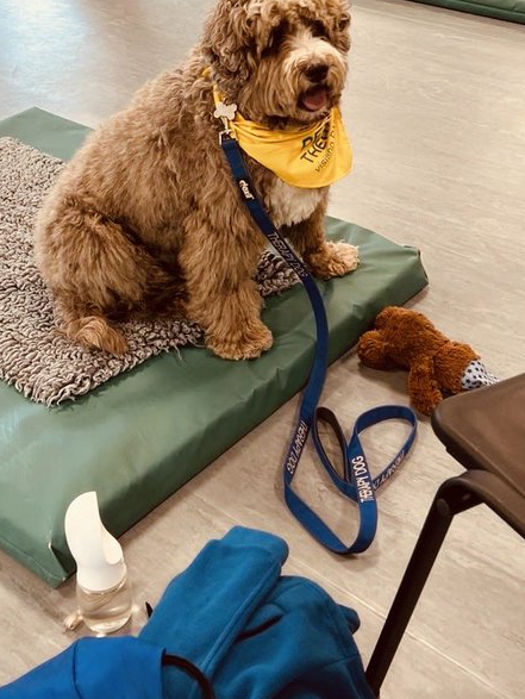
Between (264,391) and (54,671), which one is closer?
(54,671)

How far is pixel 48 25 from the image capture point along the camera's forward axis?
3744mm

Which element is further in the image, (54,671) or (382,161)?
(382,161)

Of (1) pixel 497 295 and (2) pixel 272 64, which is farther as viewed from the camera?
(1) pixel 497 295

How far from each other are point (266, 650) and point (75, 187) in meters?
1.07

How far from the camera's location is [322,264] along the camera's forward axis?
7.31 feet

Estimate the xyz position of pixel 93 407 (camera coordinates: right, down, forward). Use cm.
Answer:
(-32, 11, 190)

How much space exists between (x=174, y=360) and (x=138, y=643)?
0.88 m

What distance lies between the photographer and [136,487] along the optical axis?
5.73 feet

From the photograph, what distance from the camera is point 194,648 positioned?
50.2 inches

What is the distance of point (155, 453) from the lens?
180cm

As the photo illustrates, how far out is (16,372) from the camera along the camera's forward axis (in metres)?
1.96

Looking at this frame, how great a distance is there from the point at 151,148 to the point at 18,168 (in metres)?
0.86

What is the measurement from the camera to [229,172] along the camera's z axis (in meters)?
1.86

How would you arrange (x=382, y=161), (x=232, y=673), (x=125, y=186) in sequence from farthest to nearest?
(x=382, y=161), (x=125, y=186), (x=232, y=673)

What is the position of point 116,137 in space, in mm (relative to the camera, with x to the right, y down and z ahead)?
(-293, -423, 1965)

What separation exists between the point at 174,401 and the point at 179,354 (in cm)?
16

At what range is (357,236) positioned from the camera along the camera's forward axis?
238 centimetres

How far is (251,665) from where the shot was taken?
4.13 feet

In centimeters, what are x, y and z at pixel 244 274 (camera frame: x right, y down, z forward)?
(-4, -15, 197)

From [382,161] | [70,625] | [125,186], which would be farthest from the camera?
[382,161]

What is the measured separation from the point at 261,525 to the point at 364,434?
1.01ft

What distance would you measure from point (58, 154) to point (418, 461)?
143cm
